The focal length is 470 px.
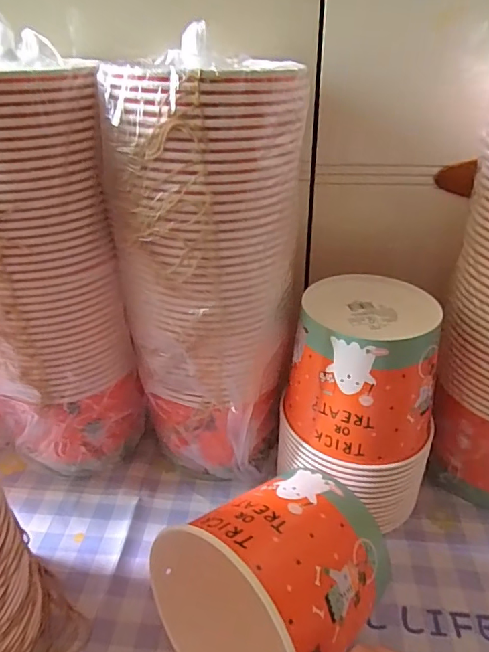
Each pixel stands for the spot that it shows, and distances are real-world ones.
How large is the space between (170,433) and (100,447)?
0.09 m

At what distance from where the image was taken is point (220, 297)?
416 mm

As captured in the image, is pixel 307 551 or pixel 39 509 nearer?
pixel 307 551

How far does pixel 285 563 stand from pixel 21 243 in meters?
0.33

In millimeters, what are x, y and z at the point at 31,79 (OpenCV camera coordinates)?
(-160, -185, 355)

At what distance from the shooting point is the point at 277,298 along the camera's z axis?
1.448 feet

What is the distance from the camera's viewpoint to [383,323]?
1.450 feet

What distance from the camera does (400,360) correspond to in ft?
1.35

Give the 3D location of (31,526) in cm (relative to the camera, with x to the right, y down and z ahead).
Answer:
(-23.4, 22.0, 51.8)

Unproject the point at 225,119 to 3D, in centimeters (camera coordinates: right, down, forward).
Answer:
(-1.4, -15.3, 34.9)

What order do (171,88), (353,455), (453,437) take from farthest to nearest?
(453,437), (353,455), (171,88)

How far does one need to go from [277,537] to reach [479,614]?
9.97 inches

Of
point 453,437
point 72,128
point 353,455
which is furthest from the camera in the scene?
point 453,437

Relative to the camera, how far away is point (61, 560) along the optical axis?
48.3cm

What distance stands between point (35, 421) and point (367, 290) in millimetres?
380

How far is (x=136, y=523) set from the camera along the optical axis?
1.703ft

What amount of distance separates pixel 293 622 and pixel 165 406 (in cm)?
25.3

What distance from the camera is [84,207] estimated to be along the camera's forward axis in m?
0.42

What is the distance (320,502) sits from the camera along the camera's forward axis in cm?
37.8

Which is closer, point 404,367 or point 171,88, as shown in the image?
point 171,88

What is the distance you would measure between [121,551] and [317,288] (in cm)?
34.3

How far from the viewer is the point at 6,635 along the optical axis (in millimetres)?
378
